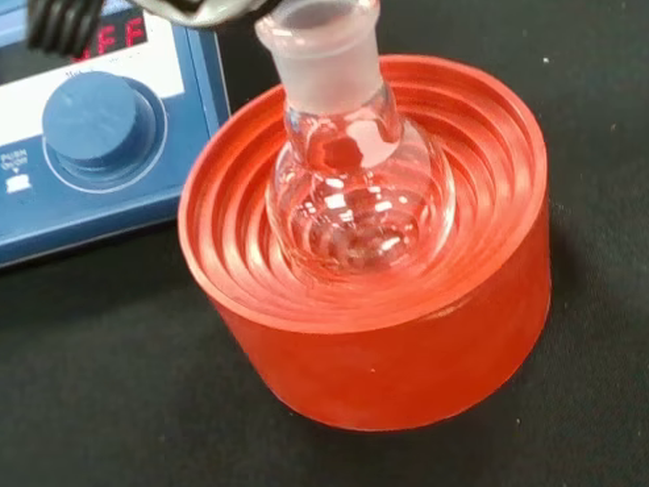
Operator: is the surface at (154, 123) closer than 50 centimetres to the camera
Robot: yes
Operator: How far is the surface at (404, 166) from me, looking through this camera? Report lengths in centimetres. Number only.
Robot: 19.9
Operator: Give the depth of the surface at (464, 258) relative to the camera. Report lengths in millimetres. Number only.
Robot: 193
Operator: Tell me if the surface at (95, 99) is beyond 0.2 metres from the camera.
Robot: yes
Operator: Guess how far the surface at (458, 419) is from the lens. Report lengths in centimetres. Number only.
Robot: 20.9
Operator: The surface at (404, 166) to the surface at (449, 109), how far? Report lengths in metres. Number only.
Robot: 0.032
